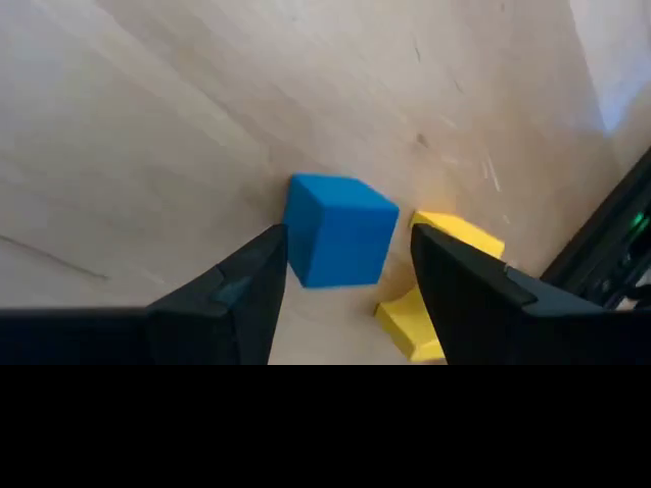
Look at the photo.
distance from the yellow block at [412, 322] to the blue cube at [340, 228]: 0.08 metres
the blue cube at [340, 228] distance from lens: 0.10 metres
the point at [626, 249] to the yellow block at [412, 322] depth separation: 0.06 metres
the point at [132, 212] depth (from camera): 0.10 metres
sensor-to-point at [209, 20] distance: 0.09 metres
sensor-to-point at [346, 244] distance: 0.11 metres
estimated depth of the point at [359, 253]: 0.11 metres
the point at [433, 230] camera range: 0.10 metres
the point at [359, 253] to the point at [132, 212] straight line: 0.07 metres
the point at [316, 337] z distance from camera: 0.16 metres
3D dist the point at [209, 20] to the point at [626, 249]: 0.28 metres
